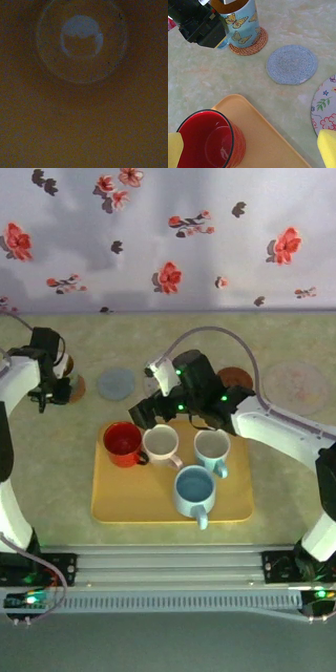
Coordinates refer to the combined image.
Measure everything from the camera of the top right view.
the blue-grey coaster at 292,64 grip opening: 11 cm
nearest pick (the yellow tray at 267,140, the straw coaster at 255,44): The yellow tray
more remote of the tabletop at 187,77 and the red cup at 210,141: The tabletop
